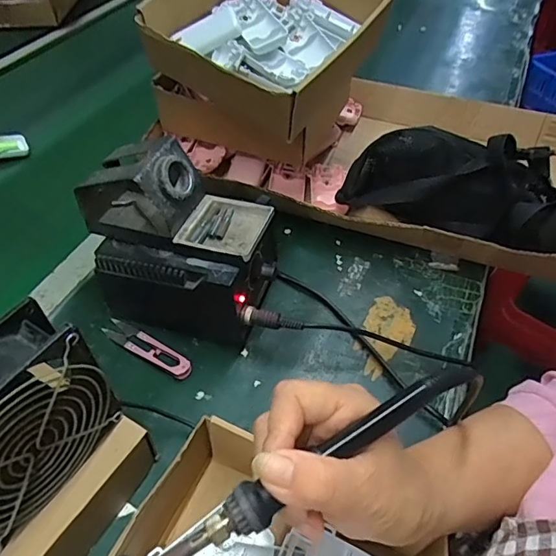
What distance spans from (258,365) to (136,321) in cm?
13.4

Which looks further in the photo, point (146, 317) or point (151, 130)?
point (151, 130)

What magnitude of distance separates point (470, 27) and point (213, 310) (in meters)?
0.93

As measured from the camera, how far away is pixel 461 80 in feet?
2.90

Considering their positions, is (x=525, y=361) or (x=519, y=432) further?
(x=525, y=361)

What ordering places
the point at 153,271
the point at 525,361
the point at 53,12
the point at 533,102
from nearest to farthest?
the point at 153,271 < the point at 53,12 < the point at 525,361 < the point at 533,102

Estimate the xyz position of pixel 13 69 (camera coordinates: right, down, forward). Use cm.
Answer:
(-50.6, -39.9, 93.3)

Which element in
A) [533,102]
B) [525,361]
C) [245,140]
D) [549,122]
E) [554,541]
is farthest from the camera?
[533,102]

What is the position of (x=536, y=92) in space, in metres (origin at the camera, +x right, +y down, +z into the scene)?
(0.876, -0.626, 1.650)

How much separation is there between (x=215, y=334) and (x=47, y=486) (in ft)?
0.64

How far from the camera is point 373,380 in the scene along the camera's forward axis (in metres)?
0.45

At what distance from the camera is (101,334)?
48.2 centimetres

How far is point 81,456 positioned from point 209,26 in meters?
0.46

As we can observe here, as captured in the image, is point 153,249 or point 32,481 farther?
point 153,249

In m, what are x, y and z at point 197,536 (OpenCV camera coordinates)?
(-0.037, 0.119, 0.224)

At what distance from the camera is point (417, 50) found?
39.38 inches

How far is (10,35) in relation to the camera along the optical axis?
101.0cm

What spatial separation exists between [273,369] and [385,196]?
22.6cm

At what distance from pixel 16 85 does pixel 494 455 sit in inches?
41.24

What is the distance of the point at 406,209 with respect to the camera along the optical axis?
0.55 metres

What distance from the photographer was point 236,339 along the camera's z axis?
461mm

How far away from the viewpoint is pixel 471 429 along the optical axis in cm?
33.2

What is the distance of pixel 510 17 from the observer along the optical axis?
1.08 metres
